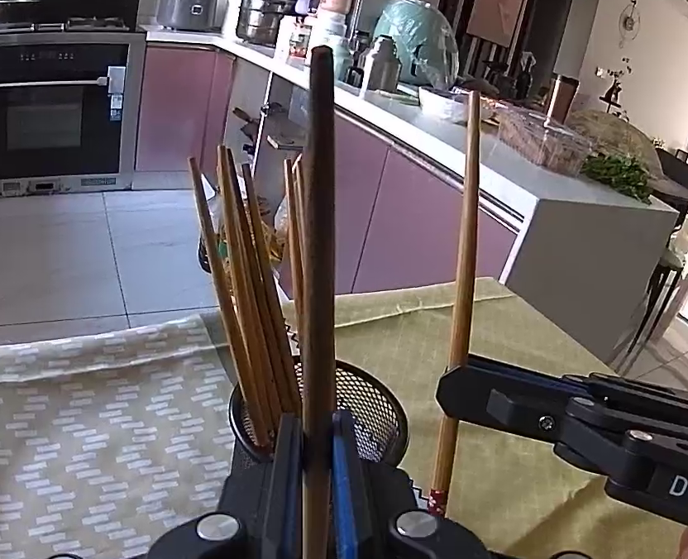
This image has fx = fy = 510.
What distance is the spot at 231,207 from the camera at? Looks like 25 centimeters.
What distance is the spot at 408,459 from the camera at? Looks like 35 centimeters.
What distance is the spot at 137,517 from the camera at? Looks like 26 centimeters.
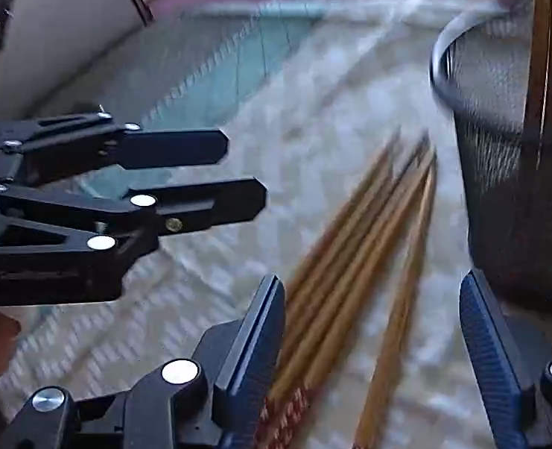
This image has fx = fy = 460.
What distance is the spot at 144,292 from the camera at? Looks like 26 centimeters.
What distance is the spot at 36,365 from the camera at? Looks like 26 centimeters.
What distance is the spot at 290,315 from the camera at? Looks like 21 centimeters.
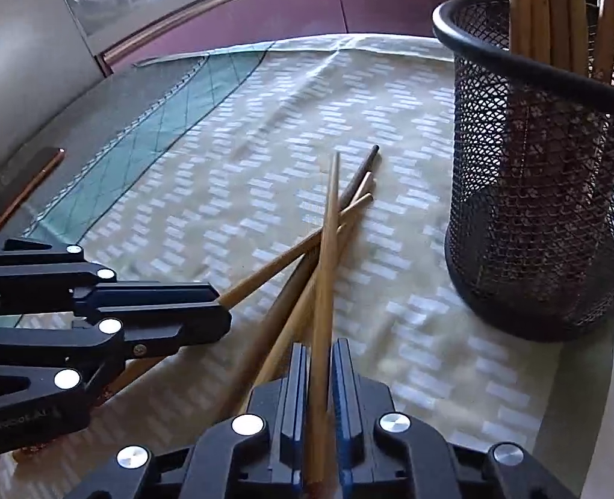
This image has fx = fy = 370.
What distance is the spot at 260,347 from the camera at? Looks like 14 centimeters.
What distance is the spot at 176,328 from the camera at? Looks like 12 centimeters.
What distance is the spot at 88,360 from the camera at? Looks like 10 centimeters.
